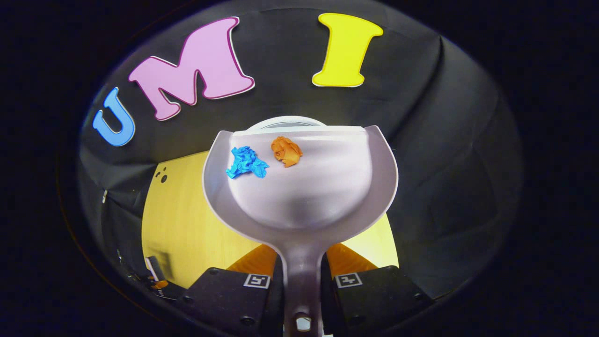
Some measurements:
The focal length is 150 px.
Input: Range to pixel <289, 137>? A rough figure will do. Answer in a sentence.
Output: Pixel <289, 137> lies at roughly 180 millimeters from the camera.
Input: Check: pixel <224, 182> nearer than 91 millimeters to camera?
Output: no
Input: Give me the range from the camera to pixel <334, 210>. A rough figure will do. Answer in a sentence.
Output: Pixel <334, 210> appears at a camera distance of 141 millimeters.
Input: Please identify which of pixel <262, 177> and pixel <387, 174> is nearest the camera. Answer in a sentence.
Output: Comparing pixel <262, 177> with pixel <387, 174>, the nearer to the camera is pixel <387, 174>.
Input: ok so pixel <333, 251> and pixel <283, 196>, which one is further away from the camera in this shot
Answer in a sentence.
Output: Depth comparison of pixel <333, 251> and pixel <283, 196>: the farther is pixel <283, 196>.
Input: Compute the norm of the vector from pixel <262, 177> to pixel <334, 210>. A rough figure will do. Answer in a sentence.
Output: The estimated distance from pixel <334, 210> to pixel <262, 177> is 86 millimeters.
